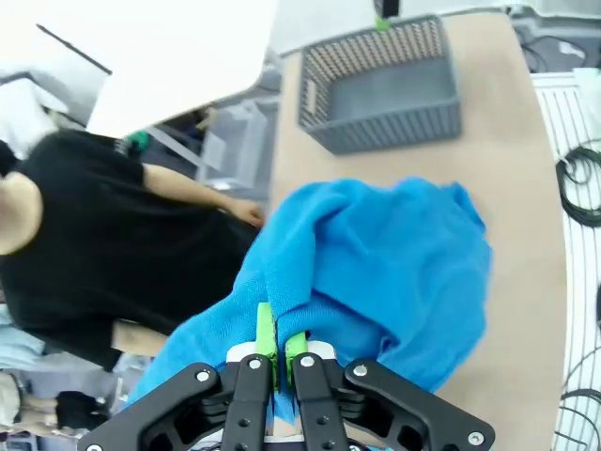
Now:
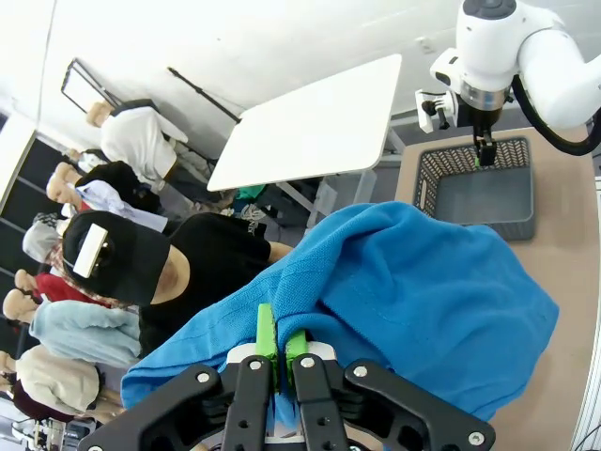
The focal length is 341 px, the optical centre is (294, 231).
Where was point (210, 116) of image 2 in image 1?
[88, 80]
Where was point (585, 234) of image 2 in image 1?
[527, 122]
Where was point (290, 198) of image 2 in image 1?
[176, 153]
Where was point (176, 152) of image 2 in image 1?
[55, 124]
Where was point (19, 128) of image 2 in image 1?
out of view
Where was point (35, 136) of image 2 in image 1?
out of view
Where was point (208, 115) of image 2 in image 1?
[86, 78]
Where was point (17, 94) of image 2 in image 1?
out of view
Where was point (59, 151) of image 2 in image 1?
out of view
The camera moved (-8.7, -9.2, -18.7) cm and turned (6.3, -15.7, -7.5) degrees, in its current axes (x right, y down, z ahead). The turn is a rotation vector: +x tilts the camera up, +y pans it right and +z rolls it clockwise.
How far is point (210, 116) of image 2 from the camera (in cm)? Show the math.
Same point in image 1: (88, 80)
Lens distortion: too large to triangulate
Depth ≈ 298.8 cm
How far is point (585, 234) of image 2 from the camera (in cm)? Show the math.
Same point in image 1: (527, 122)
Lens distortion: too large to triangulate
Depth ≈ 57.4 cm
